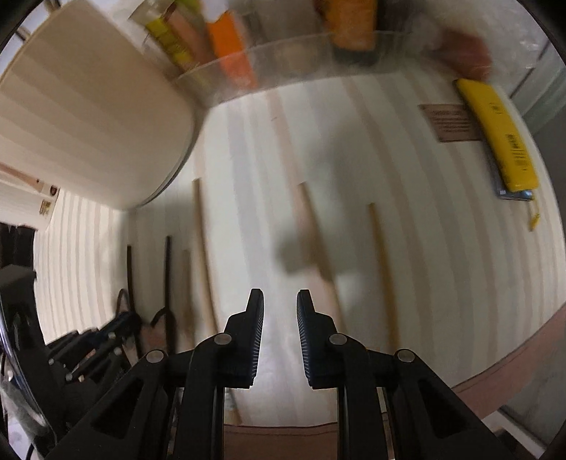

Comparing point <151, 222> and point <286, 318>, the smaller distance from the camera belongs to point <286, 318>.
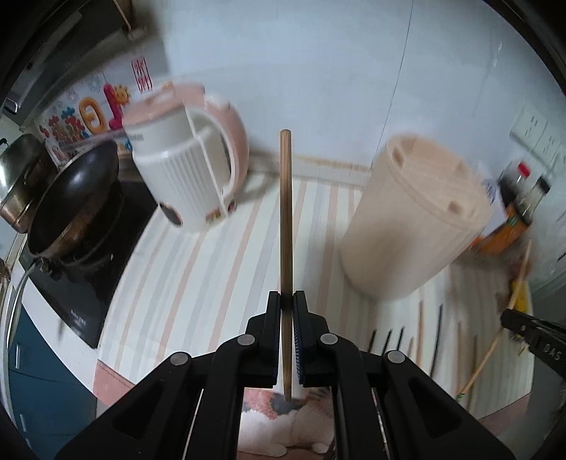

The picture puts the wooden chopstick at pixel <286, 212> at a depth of 128 mm.
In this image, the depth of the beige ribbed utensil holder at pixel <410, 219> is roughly 174 mm.
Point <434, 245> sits 173 mm from the camera.
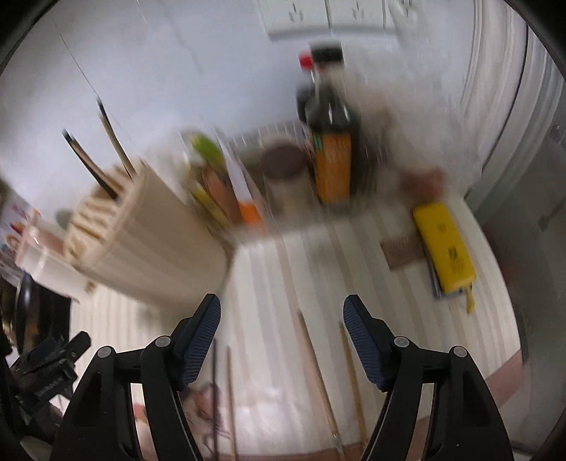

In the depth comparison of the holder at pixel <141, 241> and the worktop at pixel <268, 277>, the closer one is the holder.
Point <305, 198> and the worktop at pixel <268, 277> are 122 mm apart.
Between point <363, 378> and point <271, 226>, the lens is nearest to point <363, 378>.
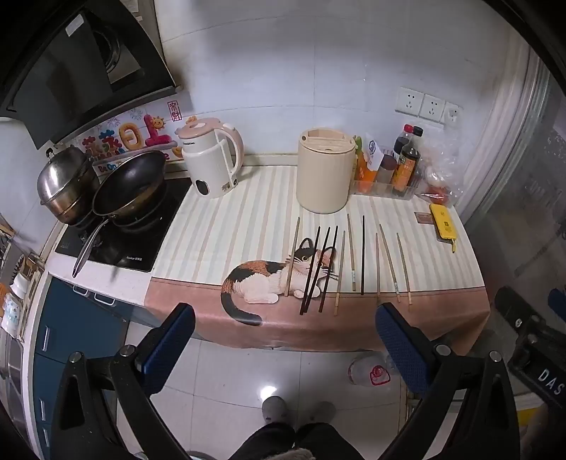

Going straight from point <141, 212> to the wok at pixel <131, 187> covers 194 mm.
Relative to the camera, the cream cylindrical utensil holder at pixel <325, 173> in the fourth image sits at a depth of 495 mm.
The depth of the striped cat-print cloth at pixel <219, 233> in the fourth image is 585 mm.
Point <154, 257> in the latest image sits 535 mm from the camera.
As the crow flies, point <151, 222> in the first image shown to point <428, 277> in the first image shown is 243 mm.
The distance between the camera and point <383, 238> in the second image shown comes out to 217 mm.
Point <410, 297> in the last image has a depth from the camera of 454 mm.
